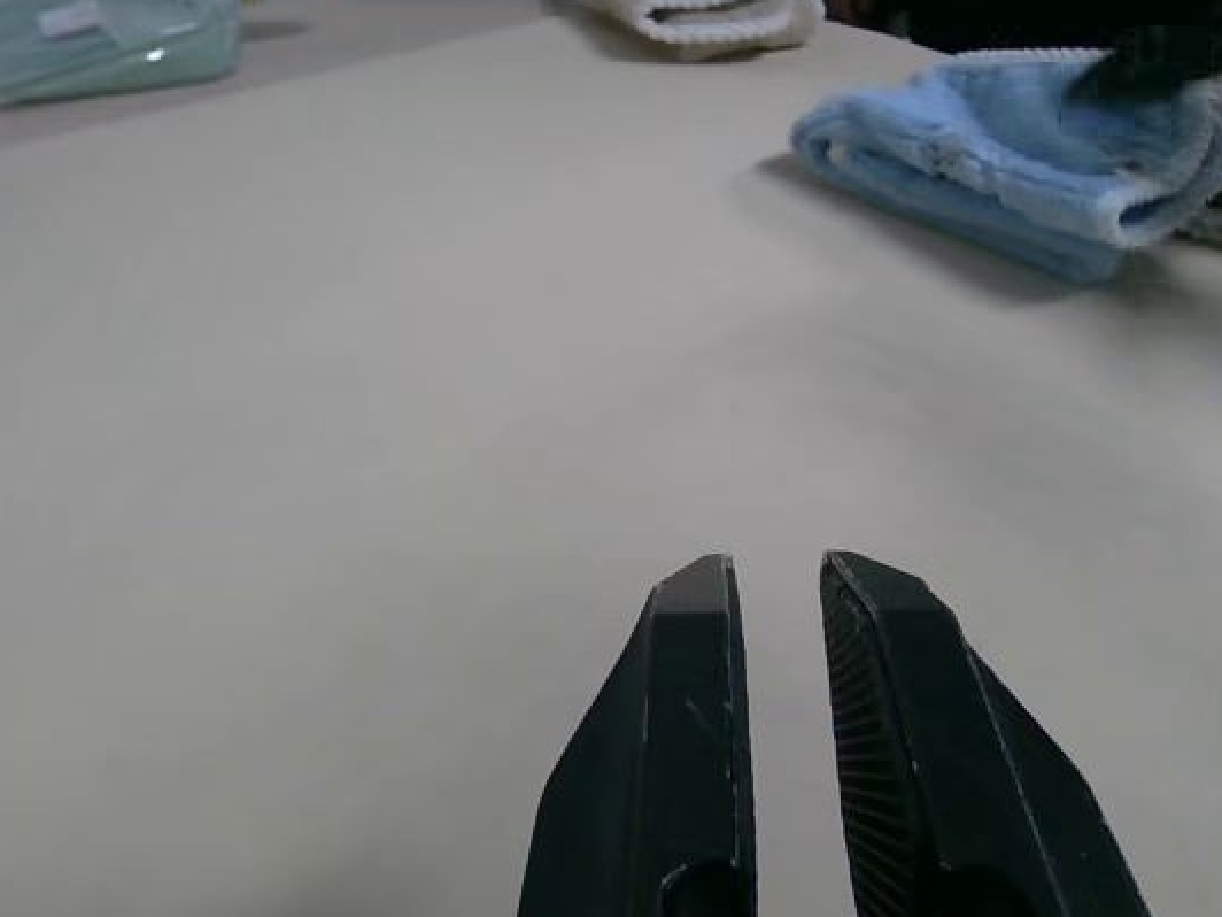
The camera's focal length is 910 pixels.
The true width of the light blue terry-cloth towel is 80 millimeters.
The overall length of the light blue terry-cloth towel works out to 154 millimeters.
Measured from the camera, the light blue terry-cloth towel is 342 millimeters away.
